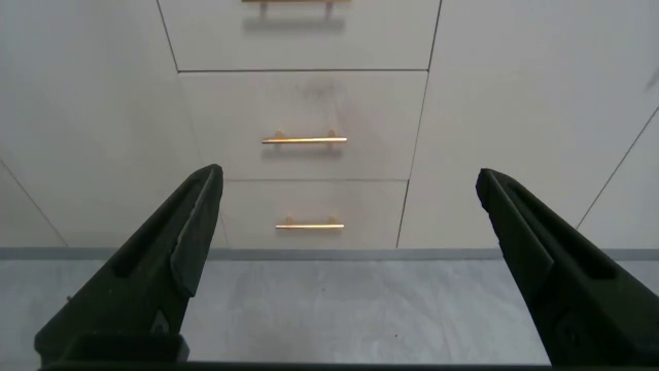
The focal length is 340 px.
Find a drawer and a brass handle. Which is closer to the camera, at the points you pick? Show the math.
Drawer: pixel (230, 34), depth ≈ 48.8 cm
Brass handle: pixel (278, 139), depth ≈ 58.5 cm
Compare the depths: 48.8 < 58.5
Answer: drawer
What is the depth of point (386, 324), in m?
0.754
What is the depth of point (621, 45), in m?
0.498
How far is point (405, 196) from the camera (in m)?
0.682
